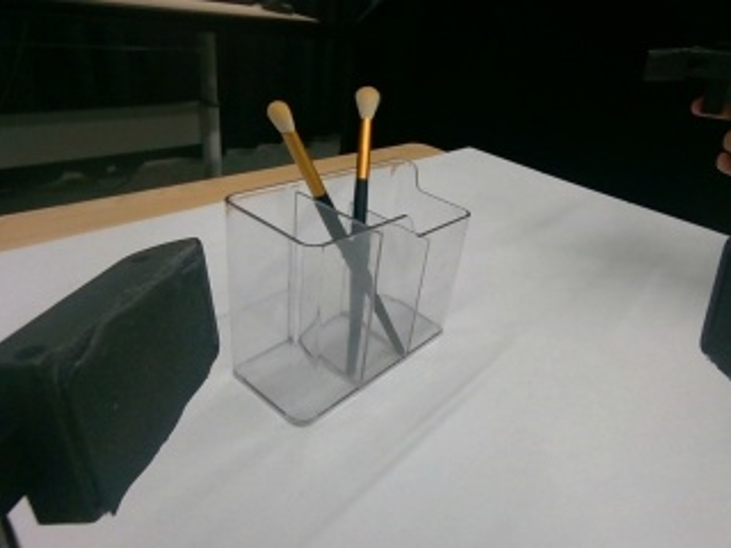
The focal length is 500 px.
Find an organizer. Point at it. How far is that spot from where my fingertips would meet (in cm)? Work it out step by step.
Where the fingertips would meet: at (447, 252), depth: about 10.8 cm
Organizer: at (341, 281), depth: about 22.0 cm
Ahead = object depth - fingertip depth = 22.0 - 10.8 = 11.2 cm
Right of the fingertips: about -4.2 cm
Down from the fingertips: about 0.8 cm
Total distance = sqrt(ahead^2 + right^2 + down^2) = sqrt(11.2^2 + (-4.2)^2 + 0.8^2) = 12.0 cm
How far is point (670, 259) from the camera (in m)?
0.513
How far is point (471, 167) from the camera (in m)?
0.691
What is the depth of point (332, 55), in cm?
265.0
